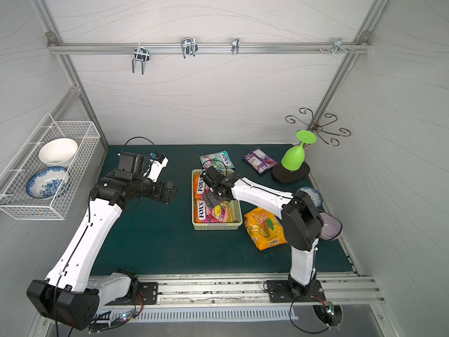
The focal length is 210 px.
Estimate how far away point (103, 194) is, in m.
0.483
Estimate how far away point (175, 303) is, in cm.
73.8
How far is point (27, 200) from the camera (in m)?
0.640
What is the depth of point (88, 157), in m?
0.742
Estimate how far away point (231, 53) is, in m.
0.815
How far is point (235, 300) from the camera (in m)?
0.742
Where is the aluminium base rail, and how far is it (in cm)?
(185, 289), 76.6 cm
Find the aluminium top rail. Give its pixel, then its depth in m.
(190, 48), 0.790 m
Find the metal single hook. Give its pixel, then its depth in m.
(235, 49), 0.803 m
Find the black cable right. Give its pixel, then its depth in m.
(290, 307), 0.661 m
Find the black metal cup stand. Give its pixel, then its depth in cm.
(315, 128), 87.8 cm
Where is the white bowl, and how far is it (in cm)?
(58, 152), 78.0 cm
